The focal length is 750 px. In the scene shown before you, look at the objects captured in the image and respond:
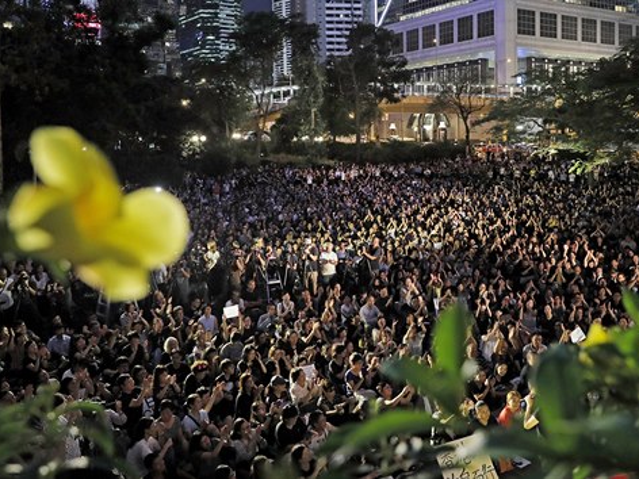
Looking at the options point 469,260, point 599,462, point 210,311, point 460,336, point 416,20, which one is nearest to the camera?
point 599,462

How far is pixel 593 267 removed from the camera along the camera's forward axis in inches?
502

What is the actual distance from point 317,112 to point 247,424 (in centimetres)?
3632

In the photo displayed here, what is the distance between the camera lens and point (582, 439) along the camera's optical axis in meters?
0.70

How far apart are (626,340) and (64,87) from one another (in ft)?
61.2

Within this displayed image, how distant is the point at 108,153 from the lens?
21.6 metres

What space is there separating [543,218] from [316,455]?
1794 centimetres

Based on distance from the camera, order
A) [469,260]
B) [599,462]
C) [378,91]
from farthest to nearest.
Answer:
1. [378,91]
2. [469,260]
3. [599,462]

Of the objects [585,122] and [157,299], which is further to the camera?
[585,122]

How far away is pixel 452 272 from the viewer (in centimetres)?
1256

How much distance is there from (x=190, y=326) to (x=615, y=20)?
6990 cm

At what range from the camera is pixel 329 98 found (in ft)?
148

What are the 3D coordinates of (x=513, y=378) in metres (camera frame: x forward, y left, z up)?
(8.09, -2.12, -1.52)

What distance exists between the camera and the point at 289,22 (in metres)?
40.0

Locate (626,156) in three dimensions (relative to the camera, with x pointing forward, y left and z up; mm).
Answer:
(19304, -8034, 2183)

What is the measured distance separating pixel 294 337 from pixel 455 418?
7.82m

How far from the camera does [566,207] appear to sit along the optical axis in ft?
65.1

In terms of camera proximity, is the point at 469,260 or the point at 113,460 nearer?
the point at 113,460

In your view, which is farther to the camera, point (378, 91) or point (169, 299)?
point (378, 91)

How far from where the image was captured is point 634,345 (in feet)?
3.18

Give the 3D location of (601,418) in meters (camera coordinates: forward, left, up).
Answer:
(0.68, -0.26, -0.16)

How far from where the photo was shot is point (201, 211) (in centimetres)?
2005

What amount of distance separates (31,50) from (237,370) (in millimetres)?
12519
